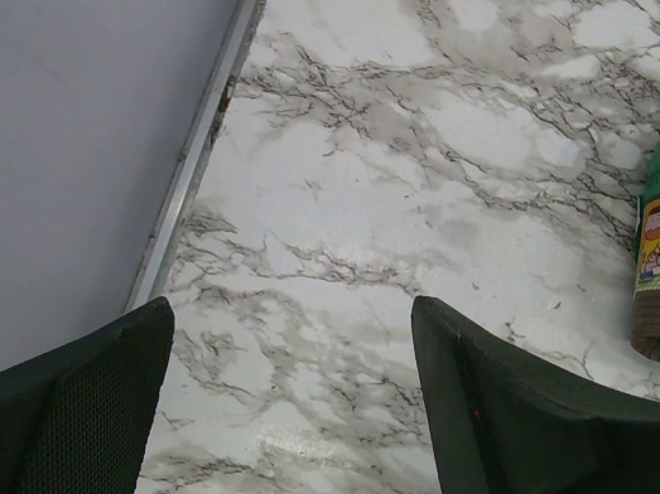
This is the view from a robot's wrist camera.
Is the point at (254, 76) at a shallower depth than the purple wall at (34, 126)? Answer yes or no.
no
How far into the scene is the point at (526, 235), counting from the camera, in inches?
13.7 inches
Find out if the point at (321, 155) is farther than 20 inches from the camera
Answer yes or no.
no
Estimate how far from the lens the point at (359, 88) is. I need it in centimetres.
37.9 centimetres
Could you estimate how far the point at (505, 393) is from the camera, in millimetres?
81 millimetres
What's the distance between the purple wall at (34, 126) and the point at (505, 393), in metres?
0.265 metres
